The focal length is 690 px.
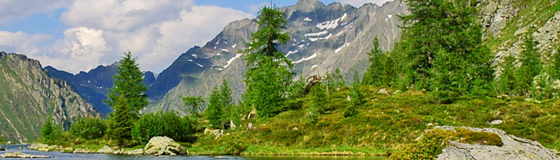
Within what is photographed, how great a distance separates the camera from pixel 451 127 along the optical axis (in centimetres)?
3955

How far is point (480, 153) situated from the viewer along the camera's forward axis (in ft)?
114

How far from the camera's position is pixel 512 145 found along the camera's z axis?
3583 centimetres

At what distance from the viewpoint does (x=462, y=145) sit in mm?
35284

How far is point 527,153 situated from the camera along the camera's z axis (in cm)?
3575
